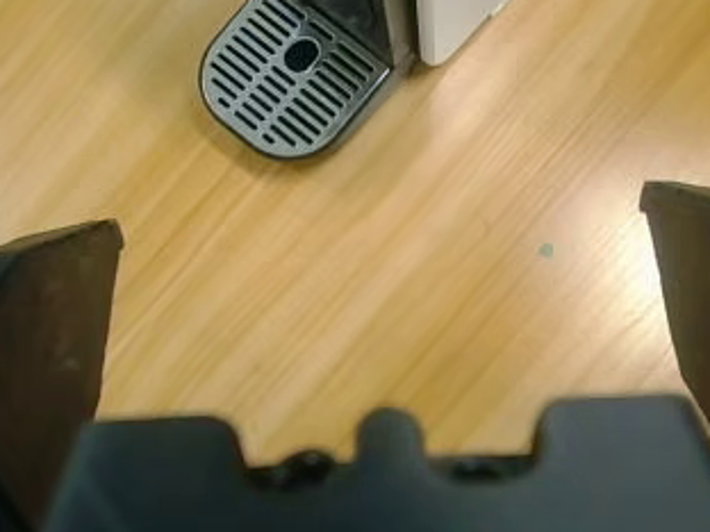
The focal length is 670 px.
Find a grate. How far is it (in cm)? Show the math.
Location: (287, 78)
Endpoints: (225, 30), (350, 129)
Span in pixels = sqrt((350 - 225)**2 + (129 - 30)**2) = 159 px
Physical span ~ 8.5 cm
Depth = focal length * physical span / span in pixels = 670 * 8.5 / 159 = 35.8 cm
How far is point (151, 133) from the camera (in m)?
0.37
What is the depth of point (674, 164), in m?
0.34
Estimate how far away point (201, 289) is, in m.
0.35
